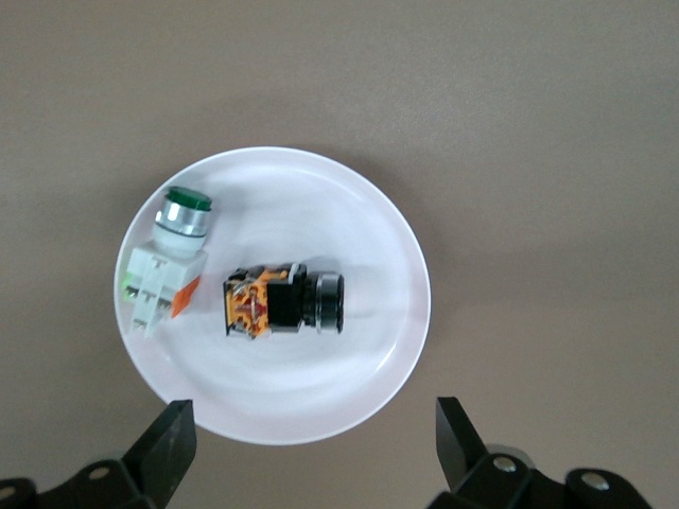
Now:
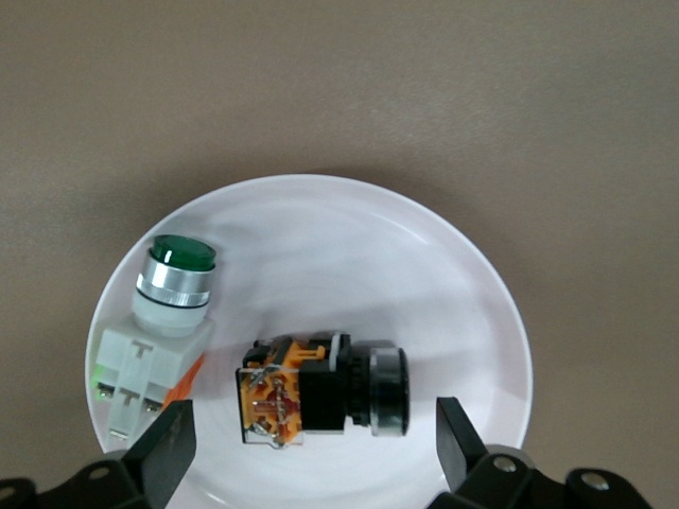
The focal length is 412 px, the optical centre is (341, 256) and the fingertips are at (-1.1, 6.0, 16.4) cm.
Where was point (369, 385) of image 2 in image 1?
[316, 297]
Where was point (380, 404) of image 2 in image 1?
[322, 309]
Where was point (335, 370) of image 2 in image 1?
[292, 283]
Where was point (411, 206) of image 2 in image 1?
[353, 175]
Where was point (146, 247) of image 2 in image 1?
[163, 194]
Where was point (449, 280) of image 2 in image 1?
[380, 231]
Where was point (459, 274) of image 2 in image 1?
[387, 227]
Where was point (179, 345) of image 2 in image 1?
[185, 261]
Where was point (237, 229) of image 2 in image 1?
[228, 186]
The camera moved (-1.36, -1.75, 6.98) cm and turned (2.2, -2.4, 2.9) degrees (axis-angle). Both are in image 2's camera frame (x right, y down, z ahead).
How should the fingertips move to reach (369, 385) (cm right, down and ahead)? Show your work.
Match in image 1: (316, 297)
Lens distortion: small
With the camera's turn undone = (316, 297) rotated by (-2.2, 2.4, -2.9) degrees = (336, 314)
Parallax in y = 314 - 385 = -71 px
Pixels from centre = 314 - 256 = 58 px
Depth = (focal length * move down - pixels from centre * move ahead) / parallax = (412 * (-1.75) - 58 * 6.98) / (-71) = (-721 - 404.84) / (-71) = -1125.84 / (-71) = 15.9 cm
Right of the camera = (x - centre x) * depth / focal length = (369 - 341) * 15.9 / 412 = 1.1 cm
Down from the camera = (y - centre y) * depth / focal length = (385 - 256) * 15.9 / 412 = 5.0 cm
Offset = (right, down, depth) - fingertips = (1.1, 5.0, 15.9) - (-1.1, 6.0, 16.4) = (2.2, -1.0, -0.5) cm
Would closing now pinch that exact spot? maybe
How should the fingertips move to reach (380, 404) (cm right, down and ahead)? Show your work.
Match in image 1: (322, 309)
Lens distortion: small
With the camera's turn undone = (322, 309) rotated by (-2.2, 2.4, -2.9) degrees = (342, 326)
Parallax in y = 326 - 404 = -78 px
Pixels from centre = 326 - 256 = 70 px
Depth = (focal length * move down - pixels from centre * move ahead) / parallax = (412 * (-1.75) - 70 * 6.98) / (-78) = (-721 - 488.6) / (-78) = -1209.6 / (-78) = 15.5 cm
Right of the camera = (x - centre x) * depth / focal length = (380 - 341) * 15.5 / 412 = 1.5 cm
Down from the camera = (y - centre y) * depth / focal length = (404 - 256) * 15.5 / 412 = 5.6 cm
Offset = (right, down, depth) - fingertips = (1.5, 5.6, 15.5) - (-1.1, 6.0, 16.4) = (2.6, -0.4, -0.9) cm
Would closing now pinch that exact spot? maybe
